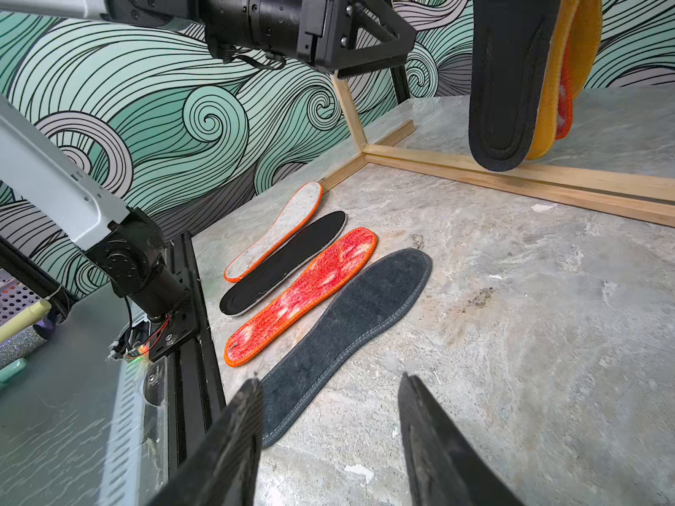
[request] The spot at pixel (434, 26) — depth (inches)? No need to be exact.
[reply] Roughly 27 inches.
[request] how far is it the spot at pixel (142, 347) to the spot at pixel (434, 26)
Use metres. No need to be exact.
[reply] It comes to 0.87 metres.
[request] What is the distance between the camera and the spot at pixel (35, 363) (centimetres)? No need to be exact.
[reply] Close to 52 centimetres.
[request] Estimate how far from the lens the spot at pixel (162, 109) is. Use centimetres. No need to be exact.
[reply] It's 62 centimetres away.
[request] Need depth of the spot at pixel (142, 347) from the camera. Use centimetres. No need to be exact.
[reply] Depth: 40 centimetres.
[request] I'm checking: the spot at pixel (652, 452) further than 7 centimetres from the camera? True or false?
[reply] true
